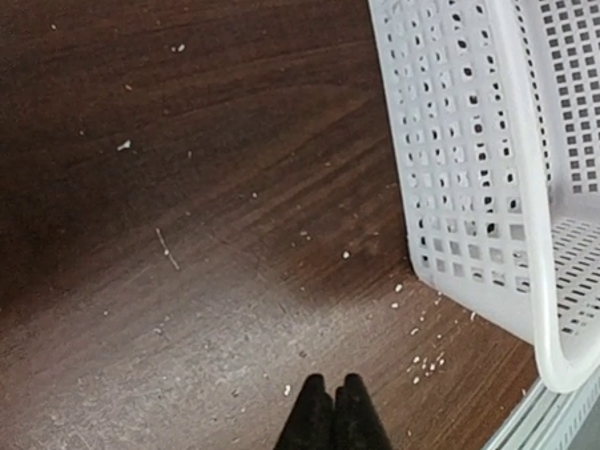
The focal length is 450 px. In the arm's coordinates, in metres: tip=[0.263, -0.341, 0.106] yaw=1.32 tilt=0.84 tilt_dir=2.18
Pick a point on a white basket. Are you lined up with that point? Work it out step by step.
White basket: at (571, 68)
Spot straight below the gripper: (195, 320)
Gap right in the image ≈ 0.288 m
Gap up in the image ≈ 0.171 m
Image right, in the arm's axes = (cos(yaw), sin(yaw)) = (cos(1.32), sin(1.32)) = (0.248, 0.969)
Image up, in the arm's axes = (-sin(yaw), cos(yaw)) = (-0.969, 0.248)
Move = gap right × image right + gap up × image up = 0.288 × (0.248, 0.969) + 0.171 × (-0.969, 0.248) = (-0.094, 0.321) m
Goal = tip + move = (0.263, -0.341) + (-0.094, 0.321) = (0.169, -0.020) m
Distance to move = √((-0.094)² + 0.321²) = 0.334 m
Lined up (within 0.02 m)? 0.334 ≥ 0.02, so no
